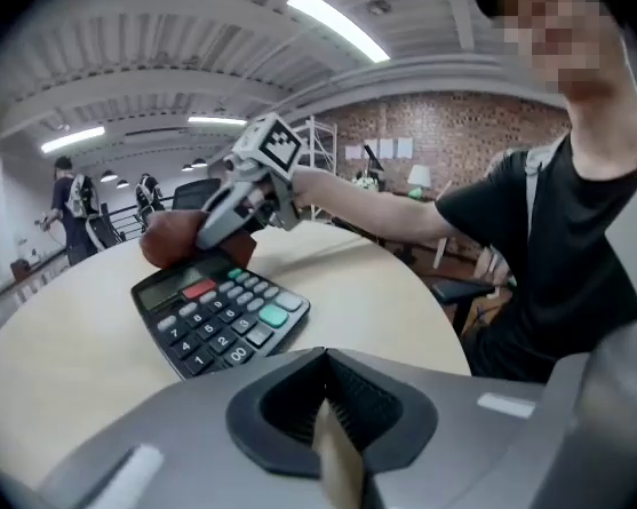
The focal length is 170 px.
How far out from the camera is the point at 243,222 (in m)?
0.21

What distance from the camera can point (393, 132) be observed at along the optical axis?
215.9cm

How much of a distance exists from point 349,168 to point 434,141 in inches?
56.06

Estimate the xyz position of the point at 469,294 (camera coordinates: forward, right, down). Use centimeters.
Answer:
(37.3, 41.6, 10.5)

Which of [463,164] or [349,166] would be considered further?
[349,166]

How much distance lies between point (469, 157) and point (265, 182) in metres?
2.69

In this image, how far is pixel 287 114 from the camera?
3287mm

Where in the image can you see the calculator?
(220, 312)

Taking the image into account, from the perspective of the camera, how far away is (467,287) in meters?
0.39

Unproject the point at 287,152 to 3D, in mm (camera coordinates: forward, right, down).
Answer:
(207, -40, -134)

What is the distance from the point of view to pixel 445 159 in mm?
1832

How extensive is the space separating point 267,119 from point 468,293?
0.58 meters

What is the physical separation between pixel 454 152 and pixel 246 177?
270.1cm

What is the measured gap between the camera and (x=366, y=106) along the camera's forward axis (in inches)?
89.33

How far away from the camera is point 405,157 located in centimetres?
218.5

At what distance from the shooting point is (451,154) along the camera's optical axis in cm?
175.9

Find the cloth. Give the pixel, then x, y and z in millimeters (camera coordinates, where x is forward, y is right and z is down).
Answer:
[169,236], at (152, -159, -22)

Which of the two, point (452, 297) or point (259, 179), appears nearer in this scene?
point (259, 179)
